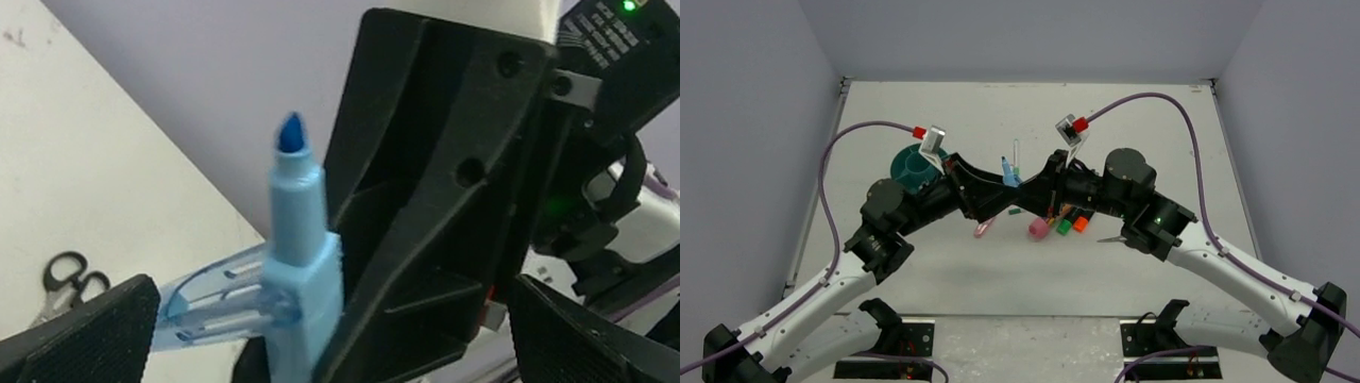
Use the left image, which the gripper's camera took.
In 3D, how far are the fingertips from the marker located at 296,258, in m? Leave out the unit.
0.037
